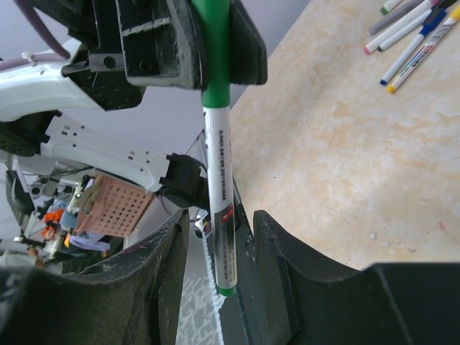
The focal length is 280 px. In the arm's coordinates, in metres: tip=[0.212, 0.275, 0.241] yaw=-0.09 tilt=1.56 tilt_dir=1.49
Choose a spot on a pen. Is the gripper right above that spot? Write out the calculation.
Pen: at (438, 35)
Where the gripper would land: (413, 293)
Error right in the image ≈ 0.143 m
Error up in the image ≈ 0.259 m
Image right, in the arm's axes = (cos(yaw), sin(yaw)) = (cos(-0.09), sin(-0.09)) = (0.996, -0.090)
Image up, in the arm's axes = (-sin(yaw), cos(yaw)) = (0.090, 0.996)
Move = error right · image right + error up · image up = 0.143 · (0.996, -0.090) + 0.259 · (0.090, 0.996) = (0.166, 0.245) m
New position = tip + move = (0.212, 0.275) + (0.166, 0.245) = (0.378, 0.520) m
Distance to move = √(0.166² + 0.245²) = 0.296 m
Lined up (within 0.02 m)? 0.296 ≥ 0.02, so no
